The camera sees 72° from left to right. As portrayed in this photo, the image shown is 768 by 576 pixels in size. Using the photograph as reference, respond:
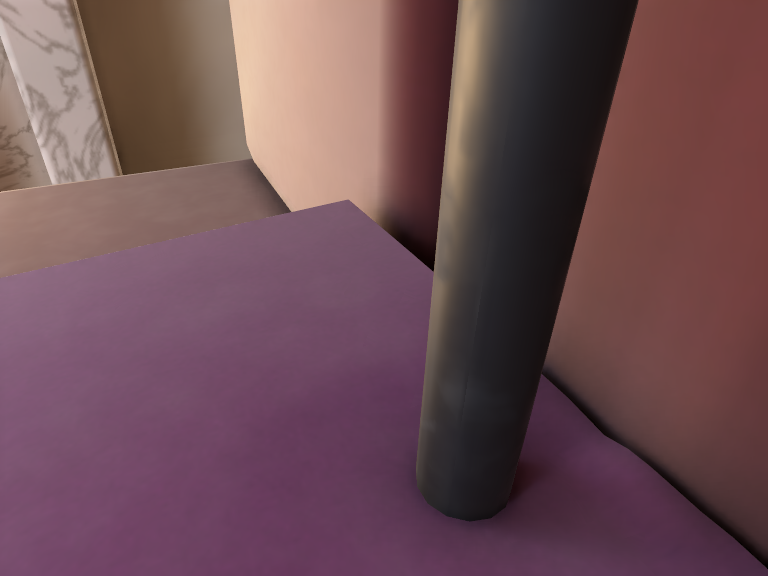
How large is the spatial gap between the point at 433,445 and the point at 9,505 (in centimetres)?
18.2

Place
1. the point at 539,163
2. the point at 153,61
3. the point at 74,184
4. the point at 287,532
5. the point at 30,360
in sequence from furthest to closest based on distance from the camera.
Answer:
the point at 153,61 → the point at 74,184 → the point at 30,360 → the point at 287,532 → the point at 539,163

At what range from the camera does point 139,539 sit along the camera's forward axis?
0.21 meters

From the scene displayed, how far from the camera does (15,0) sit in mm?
1186

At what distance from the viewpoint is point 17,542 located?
0.691 feet

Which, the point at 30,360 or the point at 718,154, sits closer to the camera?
the point at 718,154

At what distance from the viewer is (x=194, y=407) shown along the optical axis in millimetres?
270

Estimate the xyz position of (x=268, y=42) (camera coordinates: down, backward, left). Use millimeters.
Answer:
(-323, -695, 152)

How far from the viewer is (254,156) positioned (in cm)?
95.2

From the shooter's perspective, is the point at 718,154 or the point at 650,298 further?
the point at 650,298

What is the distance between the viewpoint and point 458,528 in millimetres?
220

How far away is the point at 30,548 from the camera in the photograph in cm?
20.8

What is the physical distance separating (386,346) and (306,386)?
0.06m

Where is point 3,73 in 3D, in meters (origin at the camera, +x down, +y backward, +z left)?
(-0.560, -1.378, 0.994)

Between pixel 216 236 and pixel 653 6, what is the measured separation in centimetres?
33.2

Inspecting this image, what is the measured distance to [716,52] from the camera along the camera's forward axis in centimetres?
18.6

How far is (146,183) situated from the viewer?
0.94 metres

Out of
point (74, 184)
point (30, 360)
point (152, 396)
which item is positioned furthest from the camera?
point (74, 184)

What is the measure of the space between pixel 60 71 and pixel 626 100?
4.795ft

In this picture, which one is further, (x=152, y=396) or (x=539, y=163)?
(x=152, y=396)

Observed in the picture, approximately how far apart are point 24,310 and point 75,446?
0.14 metres

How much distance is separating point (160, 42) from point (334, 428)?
1.71 meters

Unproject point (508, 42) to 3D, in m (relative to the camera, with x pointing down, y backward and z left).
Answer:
(-0.057, -0.123, -0.029)
